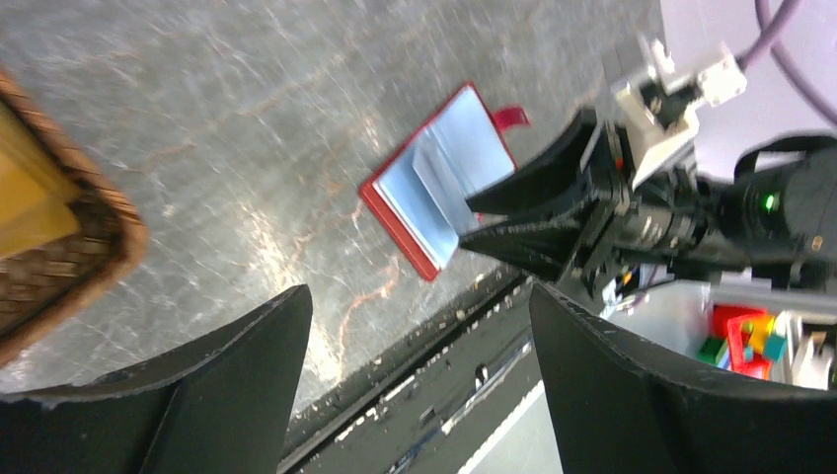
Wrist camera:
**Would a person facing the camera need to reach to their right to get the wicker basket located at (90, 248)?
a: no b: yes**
b: yes

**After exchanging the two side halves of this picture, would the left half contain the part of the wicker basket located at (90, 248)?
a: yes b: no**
b: no

